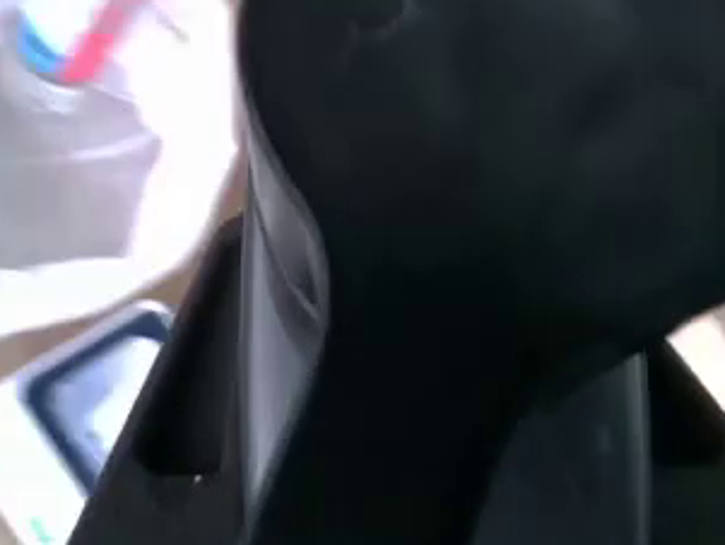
Looking at this photo, is the black handheld scanner seen at <521, 155> or the scanner box seen at <75, 420> farther from where the picture was taken?
Answer:
the scanner box
How much farther from the viewer is the spot at <6, 39> than the spot at <124, 367>? Say it as you would aloud.
Answer:
eight centimetres
how far away is the black handheld scanner seen at <521, 155> from the spot at <6, 39>
Say it as you would aloud.
Answer:
fifty-three centimetres
